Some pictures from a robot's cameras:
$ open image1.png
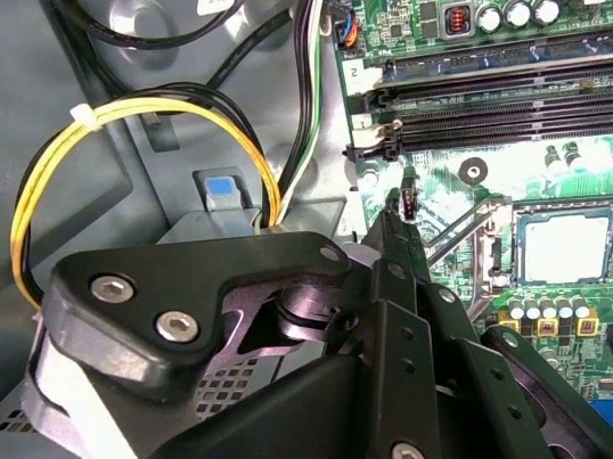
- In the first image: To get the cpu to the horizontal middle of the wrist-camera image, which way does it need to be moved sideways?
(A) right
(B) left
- B
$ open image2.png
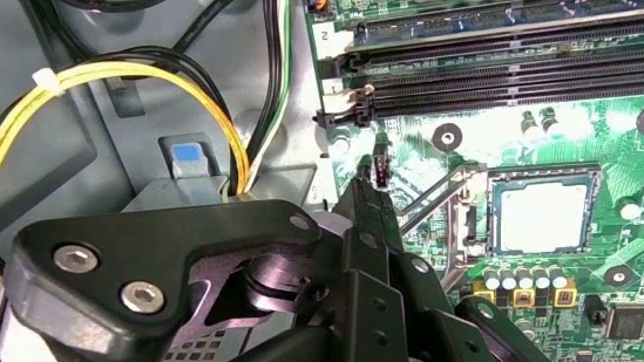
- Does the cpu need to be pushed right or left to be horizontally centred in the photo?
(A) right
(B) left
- B
